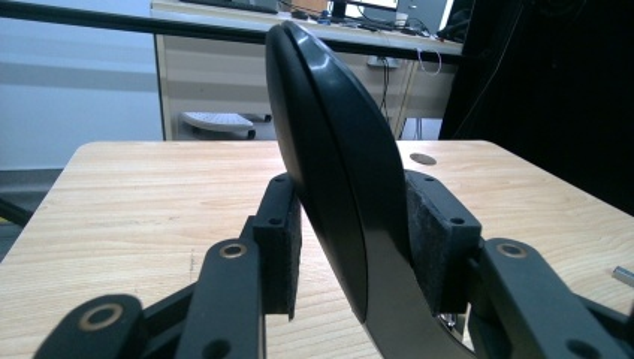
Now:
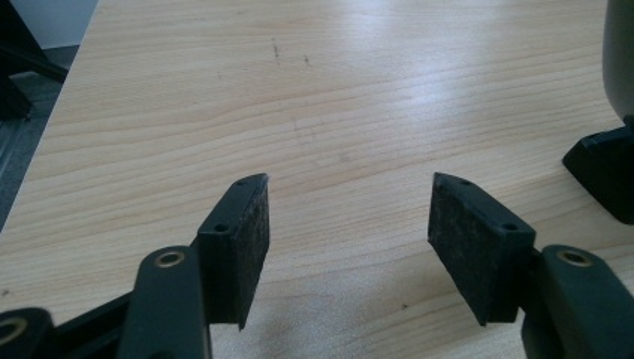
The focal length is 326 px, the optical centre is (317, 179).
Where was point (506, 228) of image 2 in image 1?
on the gripper
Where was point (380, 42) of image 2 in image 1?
hidden
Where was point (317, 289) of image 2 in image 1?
out of view
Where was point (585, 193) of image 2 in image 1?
out of view
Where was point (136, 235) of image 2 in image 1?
out of view
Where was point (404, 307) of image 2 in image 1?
out of view
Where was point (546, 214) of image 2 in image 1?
out of view
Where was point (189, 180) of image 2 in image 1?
out of view
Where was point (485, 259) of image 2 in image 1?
on the gripper
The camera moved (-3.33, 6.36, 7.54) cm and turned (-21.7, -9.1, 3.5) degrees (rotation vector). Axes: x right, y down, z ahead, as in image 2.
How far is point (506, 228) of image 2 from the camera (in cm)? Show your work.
Match in image 1: it moves with the camera, so can't triangulate
Estimated depth ≈ 7.2 cm
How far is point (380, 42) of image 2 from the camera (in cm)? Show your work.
Match in image 1: hidden, so can't triangulate
Estimated depth ≈ 25.9 cm
